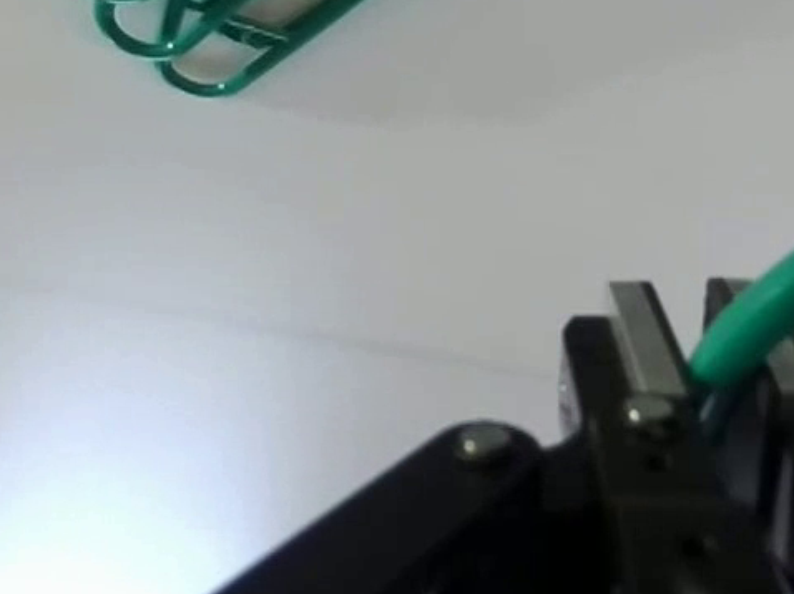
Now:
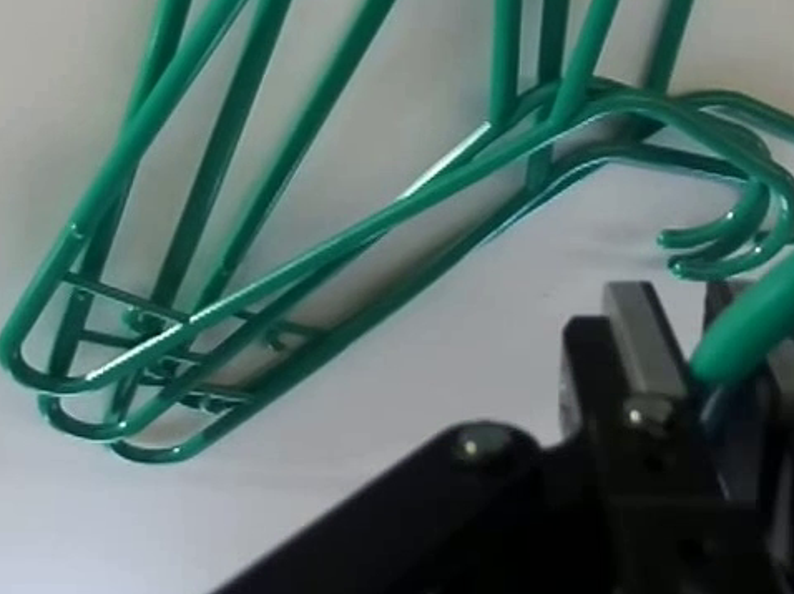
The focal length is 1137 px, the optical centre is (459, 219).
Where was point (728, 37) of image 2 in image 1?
out of view
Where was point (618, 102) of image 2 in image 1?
out of view
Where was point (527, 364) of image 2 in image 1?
[552, 36]
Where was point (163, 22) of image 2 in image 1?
out of view
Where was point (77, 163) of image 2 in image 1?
out of view
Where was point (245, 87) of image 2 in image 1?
out of view
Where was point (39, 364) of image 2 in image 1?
out of view
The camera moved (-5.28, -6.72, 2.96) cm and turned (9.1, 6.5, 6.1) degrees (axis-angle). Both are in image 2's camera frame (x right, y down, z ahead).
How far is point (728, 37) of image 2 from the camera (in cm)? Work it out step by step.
Match in image 1: out of view, so can't triangulate
Depth ≈ 40.9 cm
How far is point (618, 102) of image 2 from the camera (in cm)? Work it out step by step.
Match in image 1: out of view, so can't triangulate
Depth ≈ 38.2 cm
